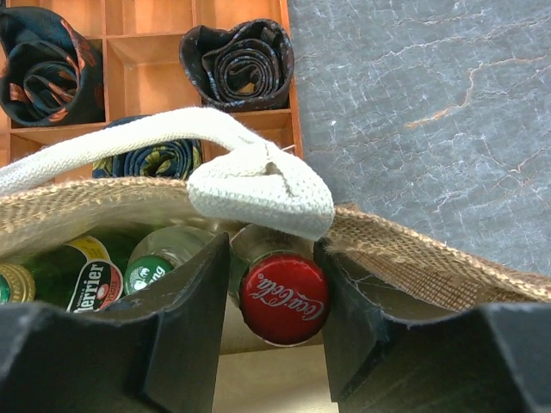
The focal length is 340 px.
how far left-right is the Perrier bottle relative to the hand Left: 116 mm
Report fingertip-to-red cap range. About 52 mm
What advance is still needed to bring the fingertips level with the Perrier bottle? About 12 mm
distance gripper fingertips→the bag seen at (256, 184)? About 65 mm
